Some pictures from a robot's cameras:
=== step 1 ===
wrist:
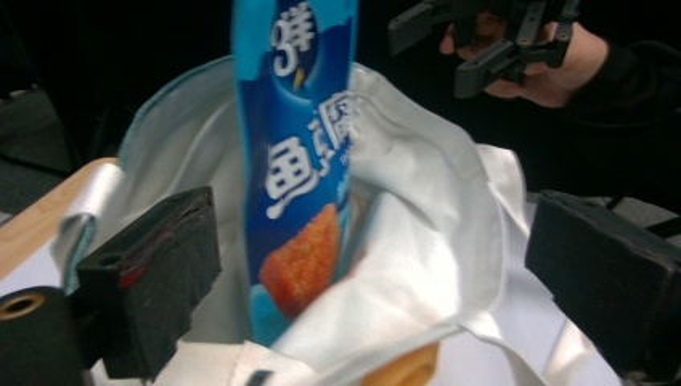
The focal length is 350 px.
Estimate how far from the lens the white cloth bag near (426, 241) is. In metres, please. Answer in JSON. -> {"value_m": 0.289}
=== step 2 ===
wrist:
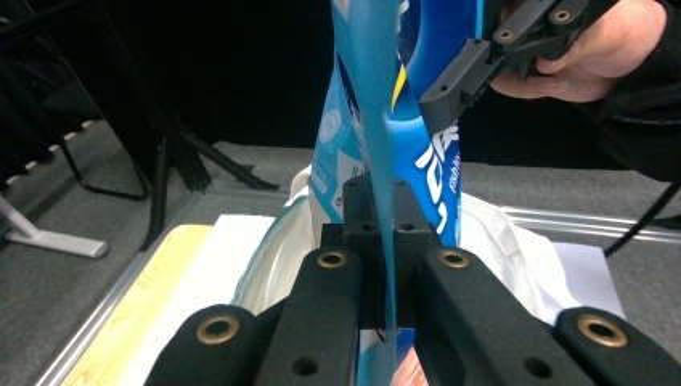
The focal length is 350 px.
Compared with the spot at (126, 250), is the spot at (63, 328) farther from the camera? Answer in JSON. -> {"value": false}
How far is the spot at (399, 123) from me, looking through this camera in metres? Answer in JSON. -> {"value_m": 0.142}
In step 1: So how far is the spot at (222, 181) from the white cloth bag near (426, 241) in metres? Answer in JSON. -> {"value_m": 0.175}
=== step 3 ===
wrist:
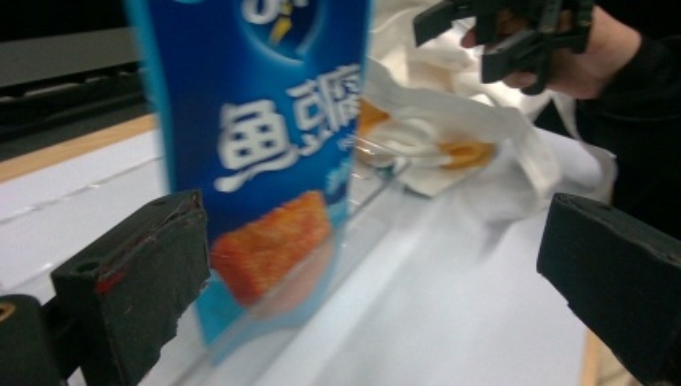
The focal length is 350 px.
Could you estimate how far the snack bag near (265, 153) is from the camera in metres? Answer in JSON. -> {"value_m": 0.169}
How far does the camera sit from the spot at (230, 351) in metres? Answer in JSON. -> {"value_m": 0.233}
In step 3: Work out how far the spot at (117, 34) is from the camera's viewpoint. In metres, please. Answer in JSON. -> {"value_m": 1.528}
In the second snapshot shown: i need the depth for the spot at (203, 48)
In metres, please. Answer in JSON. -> {"value_m": 1.271}
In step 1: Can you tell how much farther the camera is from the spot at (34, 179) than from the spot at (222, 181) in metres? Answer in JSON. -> {"value_m": 1.070}
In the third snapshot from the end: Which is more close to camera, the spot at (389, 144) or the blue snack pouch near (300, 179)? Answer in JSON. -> {"value": "blue snack pouch near (300, 179)"}
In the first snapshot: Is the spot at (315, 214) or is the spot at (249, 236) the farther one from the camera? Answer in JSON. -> {"value": "spot at (315, 214)"}
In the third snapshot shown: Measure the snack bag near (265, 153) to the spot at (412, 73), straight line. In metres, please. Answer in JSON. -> {"value_m": 0.404}
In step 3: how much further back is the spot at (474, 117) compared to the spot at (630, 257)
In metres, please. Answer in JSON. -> {"value_m": 0.291}
